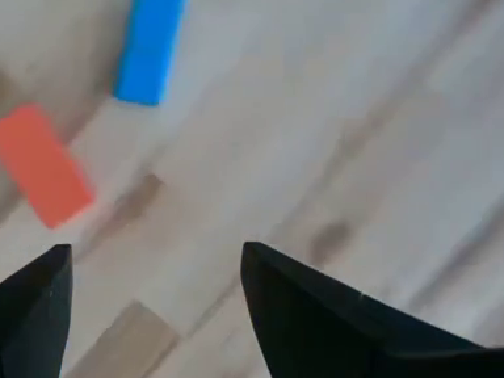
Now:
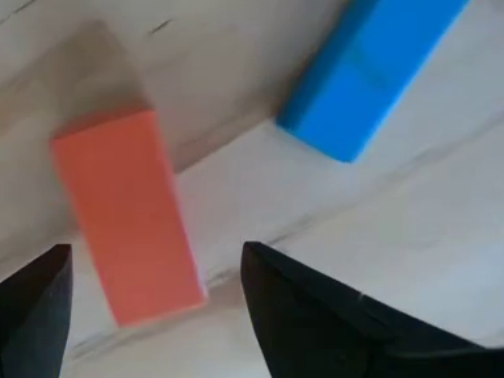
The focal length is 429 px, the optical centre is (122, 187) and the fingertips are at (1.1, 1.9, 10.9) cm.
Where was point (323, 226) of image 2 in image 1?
[168, 152]
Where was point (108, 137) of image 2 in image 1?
[12, 122]
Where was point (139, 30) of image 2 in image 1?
[22, 68]
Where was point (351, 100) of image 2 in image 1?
[142, 69]
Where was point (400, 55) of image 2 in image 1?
[160, 37]
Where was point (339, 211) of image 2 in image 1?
[173, 139]
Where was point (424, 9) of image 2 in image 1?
[162, 9]
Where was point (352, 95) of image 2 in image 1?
[142, 66]
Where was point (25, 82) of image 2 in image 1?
out of view
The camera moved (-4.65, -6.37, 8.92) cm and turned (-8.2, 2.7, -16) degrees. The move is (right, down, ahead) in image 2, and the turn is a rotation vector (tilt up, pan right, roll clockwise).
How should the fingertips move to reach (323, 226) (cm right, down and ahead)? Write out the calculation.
Same point in image 1: (168, 152)
Lens distortion: small
Corrected for the turn = (168, 152) rotated by (8.2, -2.7, 16) degrees = (165, 102)
Shift in x = 165 - 323 = -158 px
Pixels from centre = 165 - 122 = 43 px
Depth = (focal length · move right - pixels from centre · move ahead) / shift = (429 · (-4.65) - 43 · 8.92) / (-158) = (-1994.85 - 383.56) / (-158) = -2378.41 / (-158) = 15.1 cm
Right of the camera = (x - centre x) · depth / focal length = (323 - 122) · 15.1 / 429 = 7.1 cm
Down from the camera = (y - centre y) · depth / focal length = (226 - 187) · 15.1 / 429 = 1.4 cm
Offset = (right, down, depth) - fingertips = (7.1, 1.4, 15.1) - (1.1, 1.9, 10.9) = (6.0, -0.5, 4.2) cm
Would closing now pinch that exact spot? no
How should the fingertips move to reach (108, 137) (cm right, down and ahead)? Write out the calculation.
Same point in image 1: (12, 122)
Lens distortion: small
Corrected for the turn = (12, 122) rotated by (8.2, -2.7, 16) degrees = (18, 24)
Shift in y = 24 - 137 = -113 px
Pixels from centre = 24 - 187 = -163 px
Depth = (focal length · move down - pixels from centre · move ahead) / shift = (429 · (-6.37) - (-163) · 8.92) / (-113) = (-2732.73 - (-1453.96)) / (-113) = -1278.77 / (-113) = 11.3 cm
Right of the camera = (x - centre x) · depth / focal length = (108 - 122) · 11.3 / 429 = -0.4 cm
Down from the camera = (y - centre y) · depth / focal length = (137 - 187) · 11.3 / 429 = -1.3 cm
Offset = (right, down, depth) - fingertips = (-0.4, -1.3, 11.3) - (1.1, 1.9, 10.9) = (-1.5, -3.2, 0.4) cm
Would closing now pinch that exact spot? no
